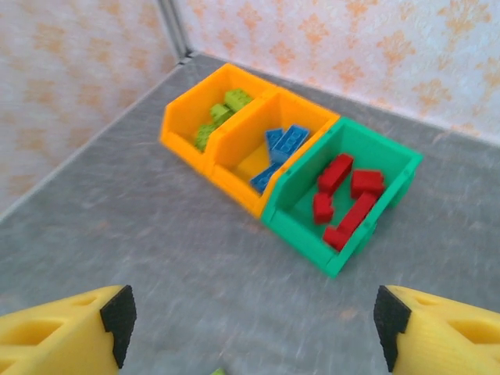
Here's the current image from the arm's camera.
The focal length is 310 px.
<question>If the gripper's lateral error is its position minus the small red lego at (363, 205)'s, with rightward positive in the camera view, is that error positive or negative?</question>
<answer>Negative</answer>
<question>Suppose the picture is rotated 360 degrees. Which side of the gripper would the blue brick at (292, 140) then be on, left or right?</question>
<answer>Right</answer>
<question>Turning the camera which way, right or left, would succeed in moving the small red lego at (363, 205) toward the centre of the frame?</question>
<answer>Right</answer>
